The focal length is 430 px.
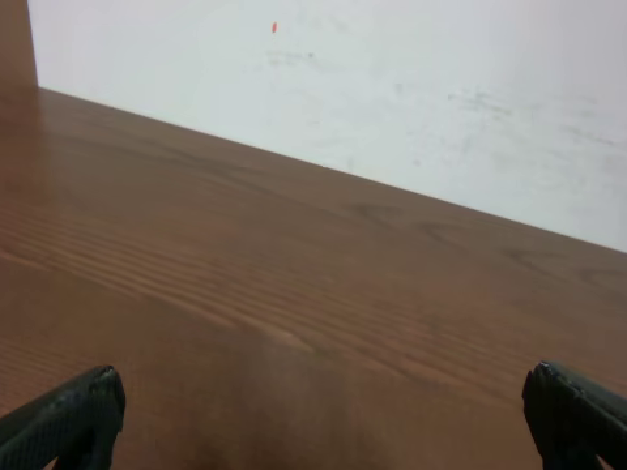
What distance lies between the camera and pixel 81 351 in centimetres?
27.5

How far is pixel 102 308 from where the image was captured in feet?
1.011

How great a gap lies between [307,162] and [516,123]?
27.9cm

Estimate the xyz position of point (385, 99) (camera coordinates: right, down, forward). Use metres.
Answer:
(0.094, -0.175, 0.546)

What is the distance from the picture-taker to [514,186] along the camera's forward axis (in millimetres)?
564

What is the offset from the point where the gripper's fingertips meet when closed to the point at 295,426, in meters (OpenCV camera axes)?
(-0.013, 0.085, 0.167)

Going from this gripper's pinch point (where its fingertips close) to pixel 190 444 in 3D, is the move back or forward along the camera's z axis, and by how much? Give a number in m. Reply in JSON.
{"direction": "forward", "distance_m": 0.145}

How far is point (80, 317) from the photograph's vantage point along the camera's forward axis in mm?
297

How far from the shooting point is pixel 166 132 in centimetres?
59.0

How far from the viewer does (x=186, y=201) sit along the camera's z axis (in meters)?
0.453

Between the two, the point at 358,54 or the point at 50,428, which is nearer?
the point at 50,428

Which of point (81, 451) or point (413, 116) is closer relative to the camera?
point (81, 451)

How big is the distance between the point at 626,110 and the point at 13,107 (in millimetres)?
768

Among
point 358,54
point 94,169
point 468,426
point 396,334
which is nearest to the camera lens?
point 468,426

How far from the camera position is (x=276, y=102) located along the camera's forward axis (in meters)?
0.575

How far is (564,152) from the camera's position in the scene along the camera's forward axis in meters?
0.532

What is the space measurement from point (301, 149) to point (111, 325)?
37.3cm

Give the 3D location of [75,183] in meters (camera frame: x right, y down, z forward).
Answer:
(-0.243, -0.053, 0.437)

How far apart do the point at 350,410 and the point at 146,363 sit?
0.137 meters

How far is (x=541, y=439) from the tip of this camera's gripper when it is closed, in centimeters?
4.8

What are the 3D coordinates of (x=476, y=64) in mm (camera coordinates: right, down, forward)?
(197, -207, 507)

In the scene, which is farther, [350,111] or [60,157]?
[350,111]

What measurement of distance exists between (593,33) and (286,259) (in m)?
0.432

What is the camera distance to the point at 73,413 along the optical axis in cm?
7.9

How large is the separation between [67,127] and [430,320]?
495 mm

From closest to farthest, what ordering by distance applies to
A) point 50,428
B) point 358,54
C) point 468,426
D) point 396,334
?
1. point 50,428
2. point 468,426
3. point 396,334
4. point 358,54

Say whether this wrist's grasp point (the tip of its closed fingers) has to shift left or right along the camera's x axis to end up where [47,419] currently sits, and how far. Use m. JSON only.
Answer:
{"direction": "left", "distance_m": 0.047}
